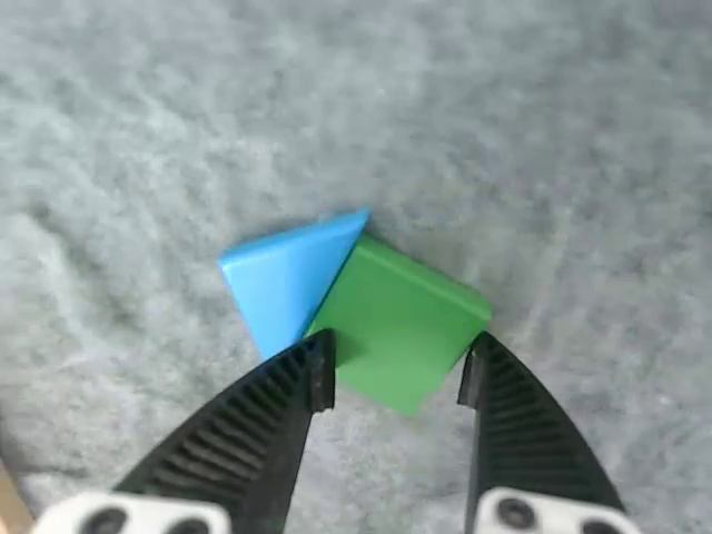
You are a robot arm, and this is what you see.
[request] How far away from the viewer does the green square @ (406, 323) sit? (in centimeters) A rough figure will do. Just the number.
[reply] 11
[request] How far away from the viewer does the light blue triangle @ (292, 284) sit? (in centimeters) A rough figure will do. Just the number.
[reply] 11
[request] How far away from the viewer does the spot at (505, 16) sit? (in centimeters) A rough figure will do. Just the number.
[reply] 10
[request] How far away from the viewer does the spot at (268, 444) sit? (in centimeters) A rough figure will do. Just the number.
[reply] 9
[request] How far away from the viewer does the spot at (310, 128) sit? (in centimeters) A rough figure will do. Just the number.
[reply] 11
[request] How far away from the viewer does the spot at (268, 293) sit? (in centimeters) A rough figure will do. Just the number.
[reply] 11
